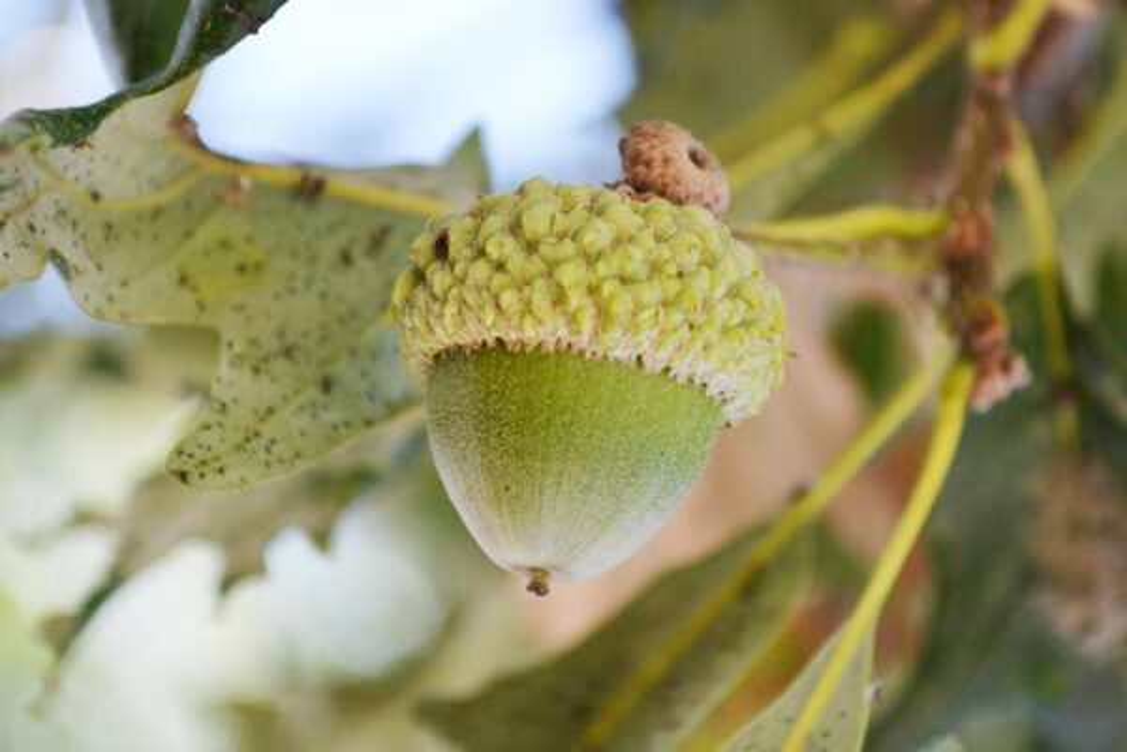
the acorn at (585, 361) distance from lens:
4.9 inches.
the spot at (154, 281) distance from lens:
5.5 inches.
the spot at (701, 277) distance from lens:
5.0 inches.
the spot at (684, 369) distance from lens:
5.0 inches.
